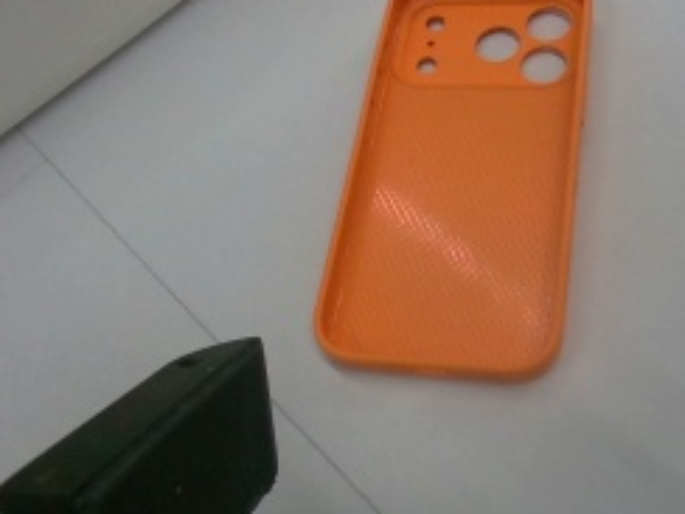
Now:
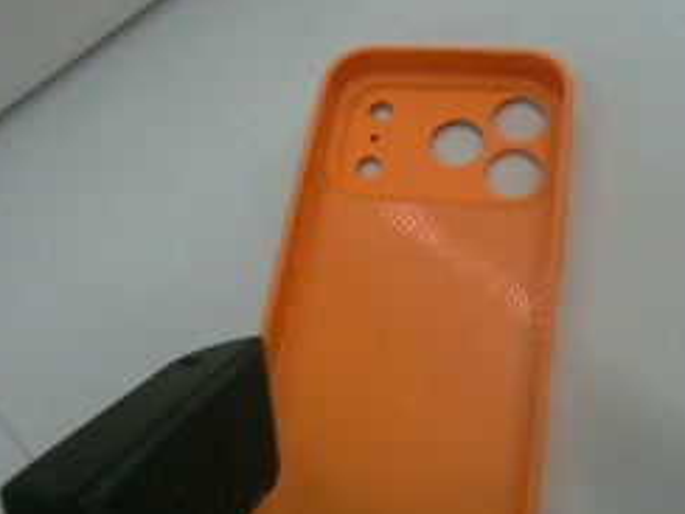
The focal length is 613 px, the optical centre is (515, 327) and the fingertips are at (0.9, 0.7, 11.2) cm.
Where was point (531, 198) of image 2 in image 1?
[558, 82]
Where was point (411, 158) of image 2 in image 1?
[460, 57]
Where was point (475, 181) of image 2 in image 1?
[513, 71]
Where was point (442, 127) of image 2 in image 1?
[485, 34]
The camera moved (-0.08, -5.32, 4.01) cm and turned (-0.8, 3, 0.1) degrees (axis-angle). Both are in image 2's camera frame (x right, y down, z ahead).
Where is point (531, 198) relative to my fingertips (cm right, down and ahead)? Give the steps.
In image 1: (558, 82)
Lens distortion: small
With the camera's turn undone = (558, 82) rotated by (0.8, -3, -0.1) degrees = (526, 73)
Shift in y = 73 − 198 = -125 px
Pixels from centre = 73 − 327 = -254 px
Depth = (focal length × move down − pixels from centre × move ahead) ÷ shift = (613 × (-5.32) − (-254) × 4.01) ÷ (-125) = (-3261.16 − (-1018.54)) ÷ (-125) = -2242.62 ÷ (-125) = 17.9 cm
Right of the camera = (x − centre x) × depth ÷ focal length = (531 − 515) × 17.9 ÷ 613 = 0.5 cm
Down from the camera = (y − centre y) × depth ÷ focal length = (198 − 327) × 17.9 ÷ 613 = -3.8 cm
Offset = (right, down, depth) − fingertips = (0.5, -3.8, 17.9) − (0.9, 0.7, 11.2) = (-0.4, -4.5, 6.7) cm
Between the fingers? no
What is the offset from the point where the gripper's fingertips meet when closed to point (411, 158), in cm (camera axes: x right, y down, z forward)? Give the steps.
In image 1: (460, 57)
Lens distortion: small
With the camera's turn undone = (460, 57) rotated by (0.8, -3, -0.1) degrees = (427, 45)
Shift in y = 45 − 158 = -113 px
Pixels from centre = 45 − 327 = -282 px
Depth = (focal length × move down − pixels from centre × move ahead) ÷ shift = (613 × (-5.32) − (-282) × 4.01) ÷ (-113) = (-3261.16 − (-1130.82)) ÷ (-113) = -2130.34 ÷ (-113) = 18.9 cm
Right of the camera = (x − centre x) × depth ÷ focal length = (411 − 515) × 18.9 ÷ 613 = -3.2 cm
Down from the camera = (y − centre y) × depth ÷ focal length = (158 − 327) × 18.9 ÷ 613 = -5.2 cm
Offset = (right, down, depth) − fingertips = (-3.2, -5.2, 18.9) − (0.9, 0.7, 11.2) = (-4.1, -5.9, 7.7) cm
Between the fingers? no
